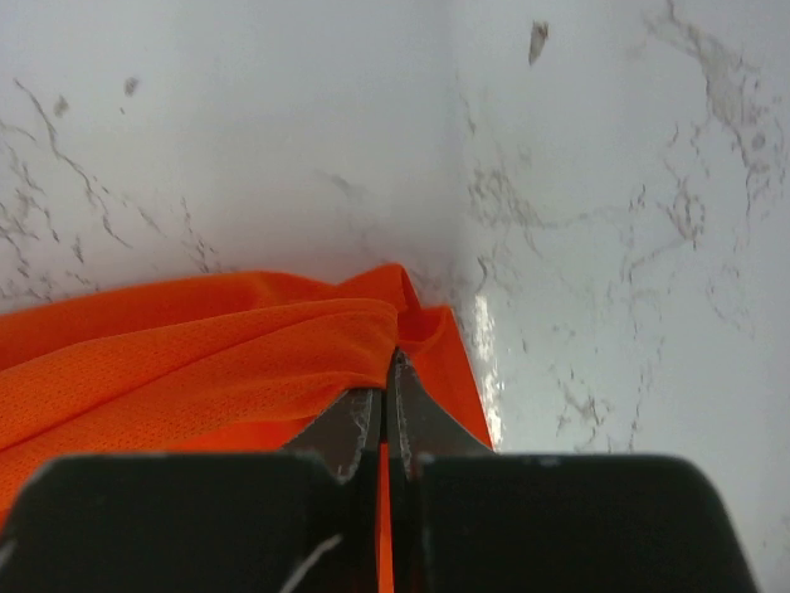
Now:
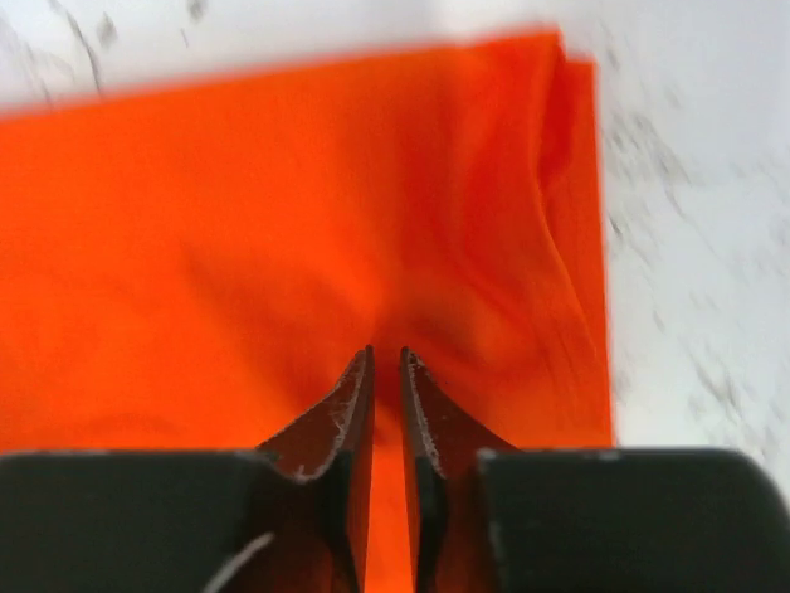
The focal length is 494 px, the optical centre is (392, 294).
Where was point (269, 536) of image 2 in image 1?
on the gripper
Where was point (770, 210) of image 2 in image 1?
[615, 252]
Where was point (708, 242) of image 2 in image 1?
[564, 278]
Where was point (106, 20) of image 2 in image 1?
[60, 97]
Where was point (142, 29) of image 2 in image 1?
[89, 103]
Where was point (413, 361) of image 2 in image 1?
on the gripper
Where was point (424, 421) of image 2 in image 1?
on the gripper
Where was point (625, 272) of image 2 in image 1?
[493, 304]
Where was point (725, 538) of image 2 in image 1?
on the gripper
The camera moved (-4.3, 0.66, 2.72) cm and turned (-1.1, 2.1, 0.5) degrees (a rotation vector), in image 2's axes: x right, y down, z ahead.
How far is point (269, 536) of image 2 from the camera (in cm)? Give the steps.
Same point in image 1: it moves with the camera, so can't triangulate
Estimated depth: about 4.4 cm
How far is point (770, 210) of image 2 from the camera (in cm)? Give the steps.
Same point in image 1: (615, 252)
Lens distortion: small
With the camera's turn undone = (615, 252) rotated by (1.1, -2.1, -0.5) degrees = (594, 241)
Disparity in x = 594 - 770 = -176 px
Pixels from centre = 594 - 392 = 202 px
Depth = (focal length * move right - pixels from centre * move ahead) / disparity = (494 * (-4.3) - 202 * 2.72) / (-176) = (-2124.2 - 549.44) / (-176) = -2673.64 / (-176) = 15.2 cm
